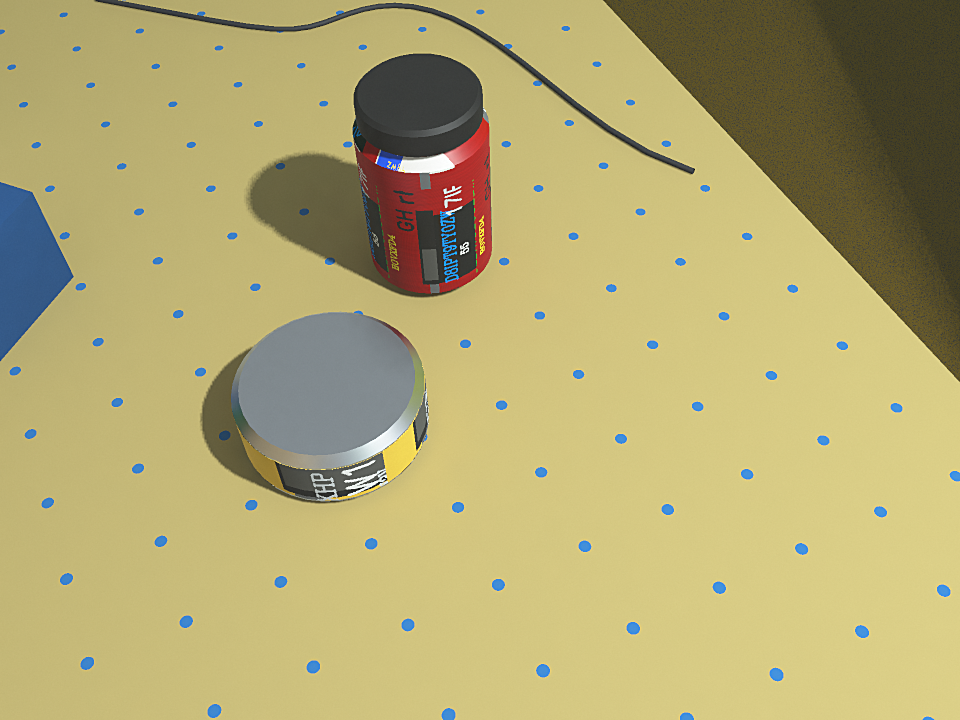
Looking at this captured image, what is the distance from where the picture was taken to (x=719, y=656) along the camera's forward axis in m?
0.418

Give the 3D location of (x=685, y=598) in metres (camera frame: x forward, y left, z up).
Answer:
(0.434, -0.084, -0.097)

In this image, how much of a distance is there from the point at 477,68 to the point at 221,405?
0.276 meters

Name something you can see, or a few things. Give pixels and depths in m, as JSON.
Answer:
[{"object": "jar", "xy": [424, 171], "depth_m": 0.466}]

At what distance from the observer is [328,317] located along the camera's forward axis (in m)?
0.484

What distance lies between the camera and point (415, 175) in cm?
46.7

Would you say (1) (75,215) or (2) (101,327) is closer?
(2) (101,327)

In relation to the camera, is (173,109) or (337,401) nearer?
(337,401)

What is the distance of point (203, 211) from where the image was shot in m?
0.578

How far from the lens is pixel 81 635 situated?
0.431 m

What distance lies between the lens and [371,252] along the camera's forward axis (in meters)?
0.540

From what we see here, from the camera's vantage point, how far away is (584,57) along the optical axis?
65.1 cm

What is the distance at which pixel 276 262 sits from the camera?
0.554m

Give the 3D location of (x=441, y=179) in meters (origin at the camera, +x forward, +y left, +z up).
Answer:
(0.471, 0.017, 0.080)

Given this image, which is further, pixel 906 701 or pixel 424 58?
pixel 424 58

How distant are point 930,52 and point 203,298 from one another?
5.599 feet

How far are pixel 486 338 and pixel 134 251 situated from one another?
0.196 meters

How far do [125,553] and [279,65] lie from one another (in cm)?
33.4
